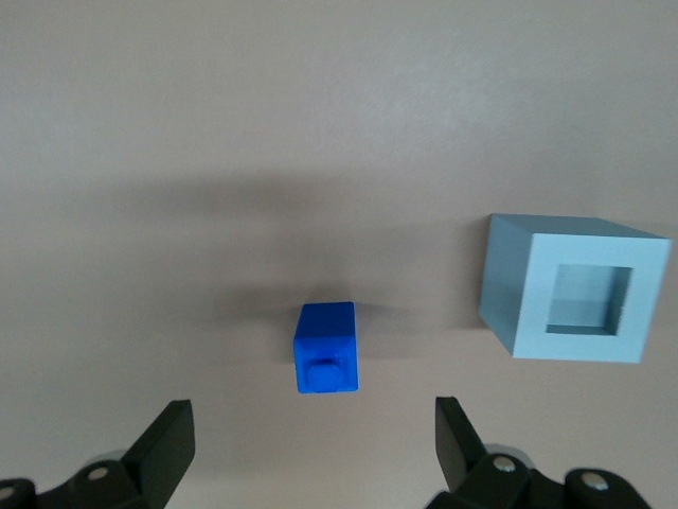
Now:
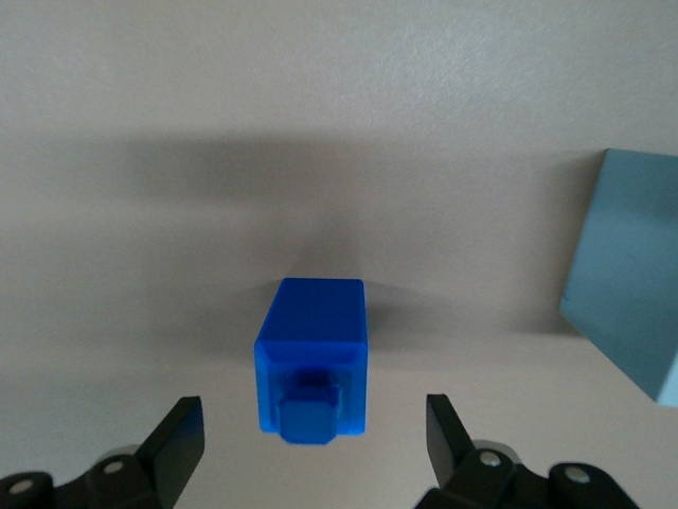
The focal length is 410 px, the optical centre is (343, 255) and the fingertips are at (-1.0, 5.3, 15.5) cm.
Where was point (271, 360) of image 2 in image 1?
[303, 348]
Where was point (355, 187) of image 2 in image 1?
[344, 245]
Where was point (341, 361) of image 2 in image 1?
[342, 346]
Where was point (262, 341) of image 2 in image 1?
[297, 339]
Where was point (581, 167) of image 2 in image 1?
[477, 225]
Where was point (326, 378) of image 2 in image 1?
[334, 357]
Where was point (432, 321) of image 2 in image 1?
[398, 324]
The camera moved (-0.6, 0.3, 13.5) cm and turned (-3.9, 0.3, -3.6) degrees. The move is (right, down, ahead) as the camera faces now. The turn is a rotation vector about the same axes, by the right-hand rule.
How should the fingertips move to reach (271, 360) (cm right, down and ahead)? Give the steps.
In image 1: (303, 348)
Lens distortion: small
Corrected for the turn = (303, 348) rotated by (3.9, -0.3, 3.6) degrees = (297, 316)
Parallax in y = 316 - 360 = -44 px
Pixels from centre = 316 - 255 = 61 px
Depth = (focal length · move down - pixels from centre · move ahead) / parallax = (410 · 0.3 - 61 · 13.5) / (-44) = (123 - 823.5) / (-44) = -700.5 / (-44) = 15.9 cm
Right of the camera = (x - centre x) · depth / focal length = (271 - 343) · 15.9 / 410 = -2.8 cm
Down from the camera = (y - centre y) · depth / focal length = (360 - 255) · 15.9 / 410 = 4.1 cm
From the fingertips = (right, down, depth) - fingertips = (-2.8, 4.1, 15.9) - (-1.0, 5.3, 15.5) = (-1.8, -1.2, 0.4) cm
Is that point where the fingertips would close? maybe
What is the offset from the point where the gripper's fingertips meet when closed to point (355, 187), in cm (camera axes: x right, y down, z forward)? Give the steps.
In image 1: (344, 245)
Lens distortion: small
Corrected for the turn = (344, 245) rotated by (3.9, -0.3, 3.6) degrees = (343, 217)
Parallax in y = 217 - 187 = 30 px
Pixels from centre = 217 - 255 = -38 px
Depth = (focal length · move down - pixels from centre · move ahead) / parallax = (410 · 0.3 - (-38) · 13.5) / 30 = (123 - (-513)) / 30 = 636 / 30 = 21.2 cm
Right of the camera = (x - centre x) · depth / focal length = (355 - 343) · 21.2 / 410 = 0.6 cm
Down from the camera = (y - centre y) · depth / focal length = (187 - 255) · 21.2 / 410 = -3.5 cm
From the fingertips = (right, down, depth) - fingertips = (0.6, -3.5, 21.2) - (-1.0, 5.3, 15.5) = (1.6, -8.8, 5.7) cm
Is that point where the fingertips would close? no
